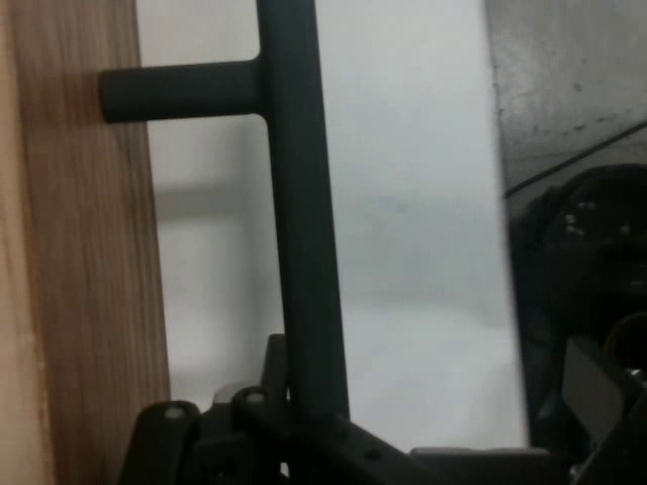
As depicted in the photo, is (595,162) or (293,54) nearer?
(293,54)

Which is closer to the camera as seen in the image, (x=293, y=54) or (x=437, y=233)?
(x=293, y=54)

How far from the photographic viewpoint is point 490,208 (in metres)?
0.25

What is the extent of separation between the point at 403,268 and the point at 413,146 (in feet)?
0.17

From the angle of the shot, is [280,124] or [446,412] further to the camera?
[446,412]

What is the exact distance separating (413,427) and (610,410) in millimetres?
114

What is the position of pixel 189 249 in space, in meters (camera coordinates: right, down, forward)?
(-0.053, 0.003, 0.243)

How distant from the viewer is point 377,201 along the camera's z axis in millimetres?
248

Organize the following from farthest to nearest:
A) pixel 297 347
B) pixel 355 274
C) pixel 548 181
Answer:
pixel 548 181, pixel 355 274, pixel 297 347

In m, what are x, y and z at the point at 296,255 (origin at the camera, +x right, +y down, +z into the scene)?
(-0.006, 0.003, 0.125)

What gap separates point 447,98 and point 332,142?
51 millimetres

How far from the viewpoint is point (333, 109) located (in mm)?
248

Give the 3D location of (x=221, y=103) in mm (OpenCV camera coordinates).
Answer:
(-23, -31, 137)

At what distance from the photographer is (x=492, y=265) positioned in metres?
0.25

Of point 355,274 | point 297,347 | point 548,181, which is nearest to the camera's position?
point 297,347

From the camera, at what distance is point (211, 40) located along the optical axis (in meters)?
0.24

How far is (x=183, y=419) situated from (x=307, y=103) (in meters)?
0.07

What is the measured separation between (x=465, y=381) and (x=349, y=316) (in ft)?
0.18

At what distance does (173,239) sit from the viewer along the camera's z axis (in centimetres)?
24.2

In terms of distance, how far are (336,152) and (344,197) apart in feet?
0.06

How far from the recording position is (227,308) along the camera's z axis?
0.24m

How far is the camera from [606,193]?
749mm

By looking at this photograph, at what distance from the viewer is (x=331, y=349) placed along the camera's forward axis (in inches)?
4.90
